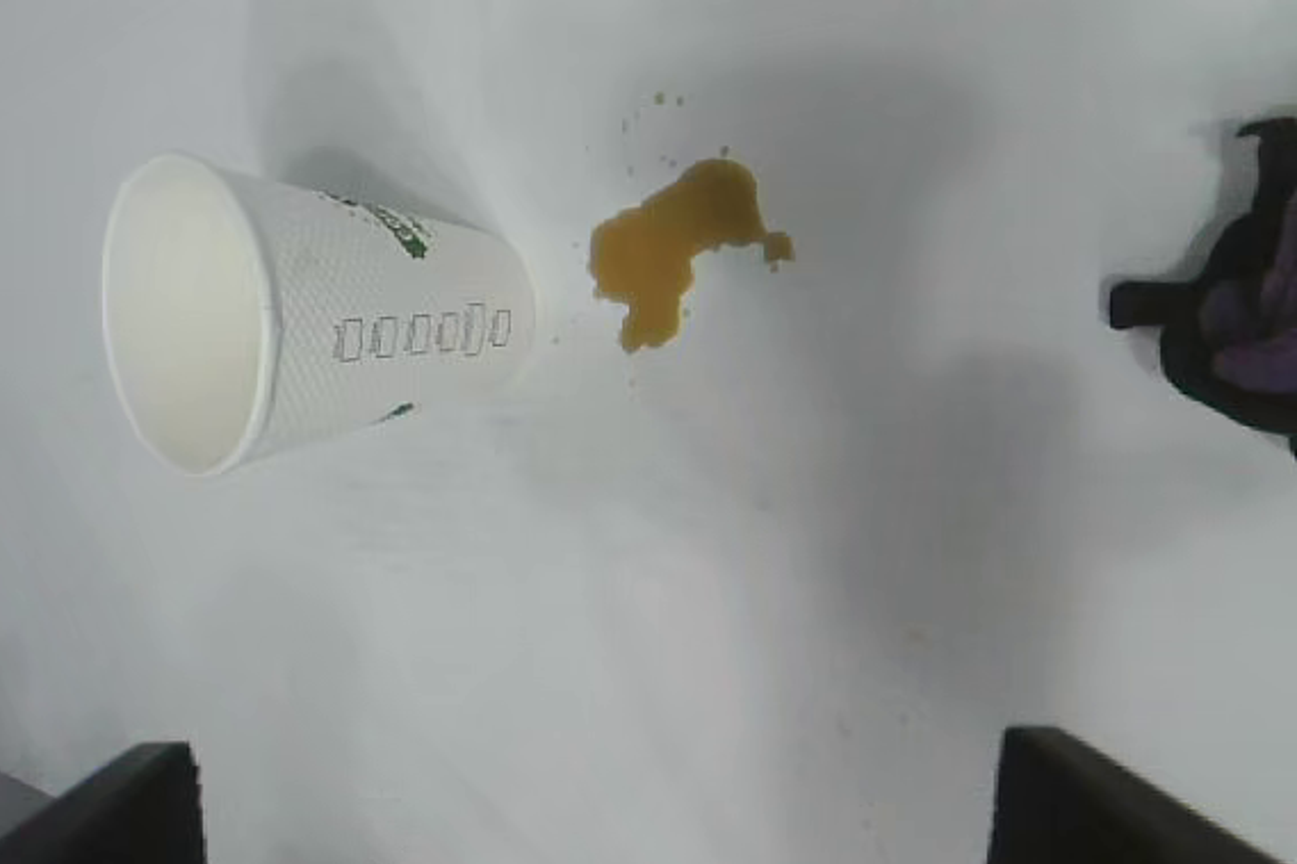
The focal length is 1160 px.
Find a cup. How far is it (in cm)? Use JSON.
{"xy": [281, 318], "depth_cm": 29.6}
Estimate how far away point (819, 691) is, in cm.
33.8
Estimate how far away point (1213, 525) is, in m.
0.267
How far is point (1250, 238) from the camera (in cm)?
23.6
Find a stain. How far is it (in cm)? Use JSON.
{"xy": [641, 249], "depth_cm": 35.8}
